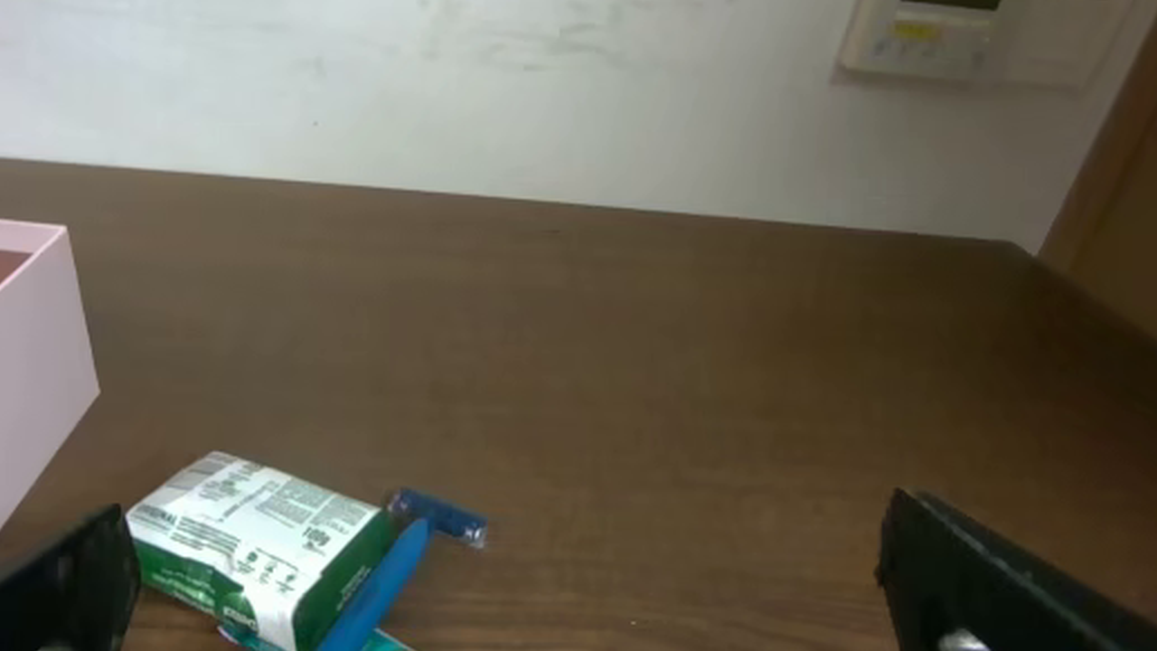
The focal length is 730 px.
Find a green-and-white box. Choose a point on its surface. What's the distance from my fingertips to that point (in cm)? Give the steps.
Where the fingertips would meet: at (479, 543), depth ≈ 9.5 cm
Green-and-white box: at (260, 546), depth ≈ 24.8 cm
Ahead = object depth - fingertip depth = 24.8 - 9.5 = 15.3 cm
Right of the fingertips ≈ -7.5 cm
Down from the fingertips ≈ 5.8 cm
Total distance = √(ahead² + right² + down²) = √(15.3² + (-7.5)² + 5.8²) = 18.0 cm
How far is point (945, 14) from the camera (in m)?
0.560
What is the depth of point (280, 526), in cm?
25.6
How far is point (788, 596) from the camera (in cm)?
29.9
